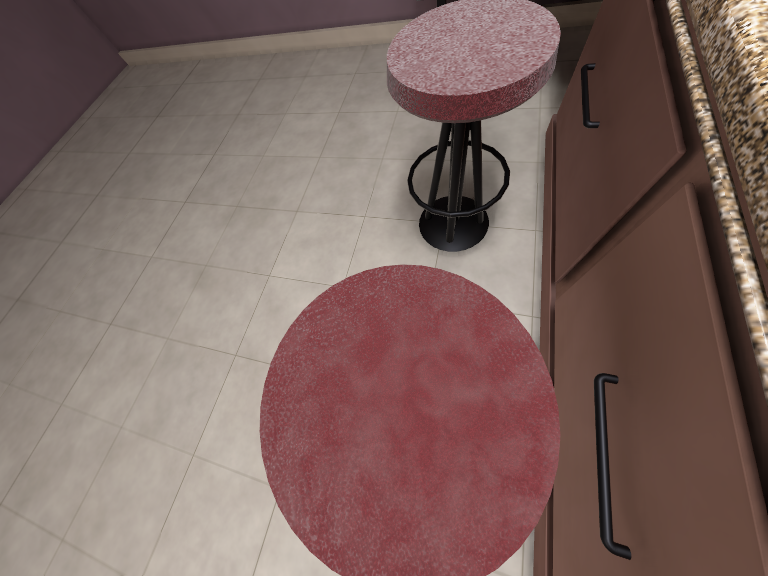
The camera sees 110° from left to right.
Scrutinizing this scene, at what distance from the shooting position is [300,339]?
468mm

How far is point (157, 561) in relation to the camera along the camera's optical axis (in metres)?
1.072

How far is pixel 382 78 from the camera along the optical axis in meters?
2.067

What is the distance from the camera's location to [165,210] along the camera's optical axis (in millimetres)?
1912

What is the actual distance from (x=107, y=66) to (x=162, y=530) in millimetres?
4279

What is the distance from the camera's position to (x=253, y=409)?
1242 millimetres

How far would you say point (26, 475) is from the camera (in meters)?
1.314

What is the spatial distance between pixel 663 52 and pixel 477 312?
0.761m

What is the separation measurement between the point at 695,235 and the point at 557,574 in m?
0.877

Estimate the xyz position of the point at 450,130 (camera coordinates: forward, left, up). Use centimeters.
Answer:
(96.0, -23.6, 55.8)

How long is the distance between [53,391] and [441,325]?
222.3 centimetres

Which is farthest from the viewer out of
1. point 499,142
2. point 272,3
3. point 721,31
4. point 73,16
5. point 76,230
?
point 73,16

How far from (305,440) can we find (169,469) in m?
1.295

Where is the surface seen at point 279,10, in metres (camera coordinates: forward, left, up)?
(2.265, 0.874, 2.320)

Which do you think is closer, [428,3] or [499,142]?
[499,142]

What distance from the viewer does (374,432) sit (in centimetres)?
39.0

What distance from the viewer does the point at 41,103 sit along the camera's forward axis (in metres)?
2.475

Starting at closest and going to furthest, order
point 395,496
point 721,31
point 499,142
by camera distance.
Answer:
point 395,496, point 721,31, point 499,142

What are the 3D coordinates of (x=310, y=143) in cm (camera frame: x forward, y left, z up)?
(191.6, 52.0, 102.2)

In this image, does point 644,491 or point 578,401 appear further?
point 578,401

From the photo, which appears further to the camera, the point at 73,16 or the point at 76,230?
the point at 73,16

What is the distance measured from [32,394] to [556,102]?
3.454m

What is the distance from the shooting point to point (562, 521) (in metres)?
0.722
